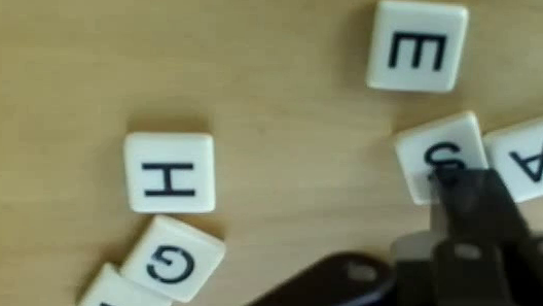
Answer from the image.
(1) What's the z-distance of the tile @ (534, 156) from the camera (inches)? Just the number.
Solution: 6.5
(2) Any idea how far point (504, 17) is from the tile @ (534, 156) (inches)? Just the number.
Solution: 1.3
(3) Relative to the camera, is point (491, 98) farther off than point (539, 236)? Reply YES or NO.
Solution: YES
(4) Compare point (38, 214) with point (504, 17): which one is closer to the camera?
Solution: point (504, 17)
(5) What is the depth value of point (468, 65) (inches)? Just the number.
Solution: 6.2
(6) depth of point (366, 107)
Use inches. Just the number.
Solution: 6.4
